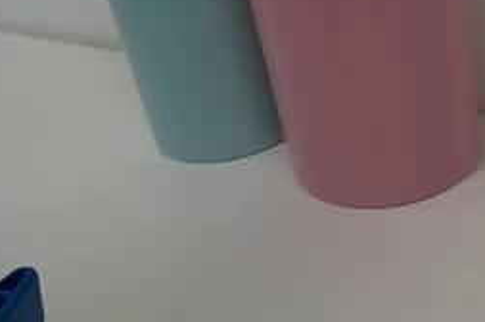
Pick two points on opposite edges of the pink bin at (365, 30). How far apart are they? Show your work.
Actual size ≈ 14.3 cm
Endpoints: (264, 55), (466, 7)
Size in pixels = √((466 - 264)² + (55 - 7)²) = 208 px
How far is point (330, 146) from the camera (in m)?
0.53
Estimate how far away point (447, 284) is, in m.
0.45
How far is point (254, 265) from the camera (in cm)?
50.4
